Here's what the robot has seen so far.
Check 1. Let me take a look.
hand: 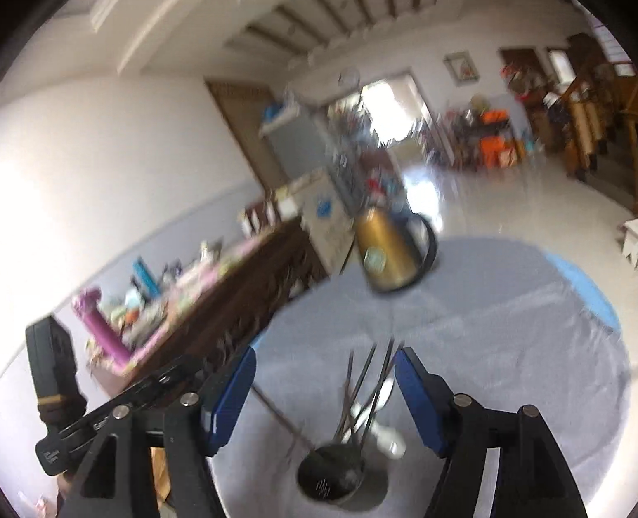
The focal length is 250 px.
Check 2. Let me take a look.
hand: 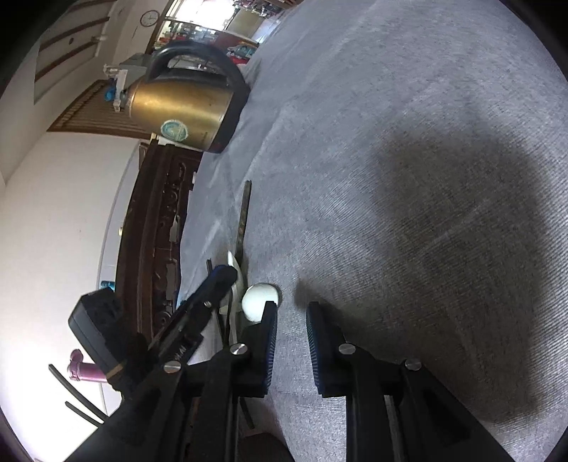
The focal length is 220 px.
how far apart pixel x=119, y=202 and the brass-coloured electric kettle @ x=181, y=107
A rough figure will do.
6 ft.
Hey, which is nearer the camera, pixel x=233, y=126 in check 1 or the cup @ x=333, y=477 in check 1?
The cup @ x=333, y=477 in check 1.
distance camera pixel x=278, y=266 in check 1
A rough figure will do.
3 ft.
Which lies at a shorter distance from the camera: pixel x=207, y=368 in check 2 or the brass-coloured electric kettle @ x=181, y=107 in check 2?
Pixel x=207, y=368 in check 2.
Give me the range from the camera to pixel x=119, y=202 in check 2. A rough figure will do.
5 ft.
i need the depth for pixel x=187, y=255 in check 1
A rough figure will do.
5 ft.
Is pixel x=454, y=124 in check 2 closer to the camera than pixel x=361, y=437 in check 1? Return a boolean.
True
